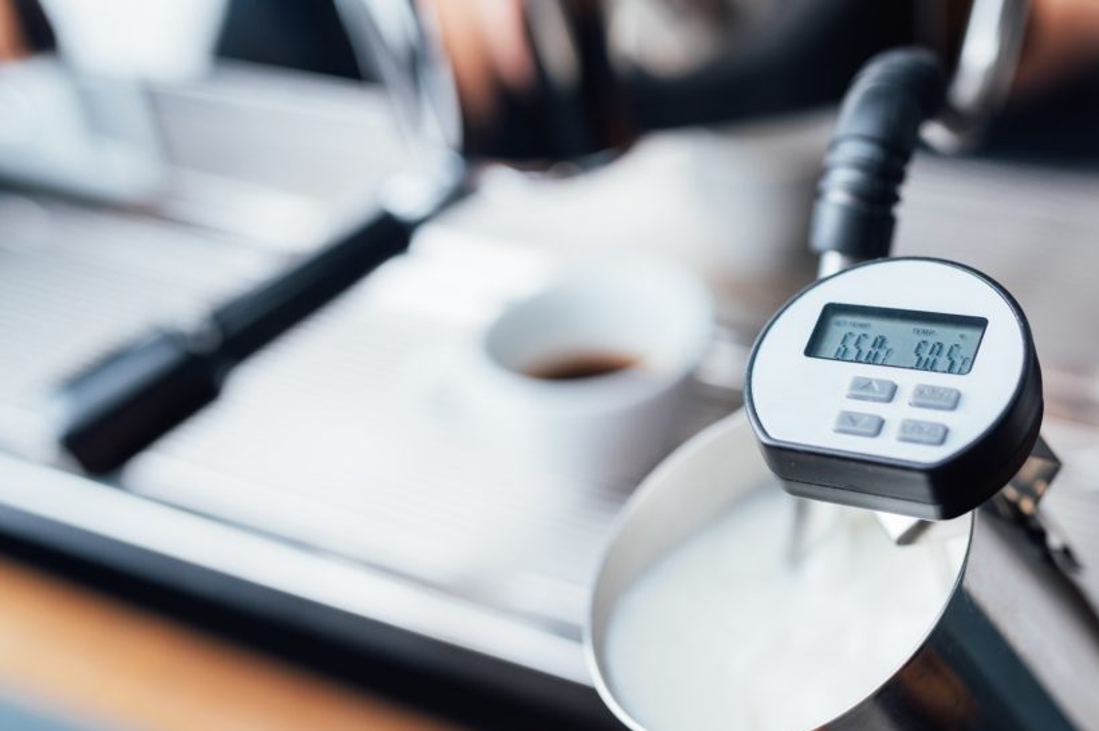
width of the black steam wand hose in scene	16 millimetres
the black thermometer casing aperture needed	50 millimetres
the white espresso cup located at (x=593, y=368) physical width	65 millimetres
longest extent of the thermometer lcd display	31 millimetres
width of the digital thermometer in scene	53 millimetres
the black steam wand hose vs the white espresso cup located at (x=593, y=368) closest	the black steam wand hose
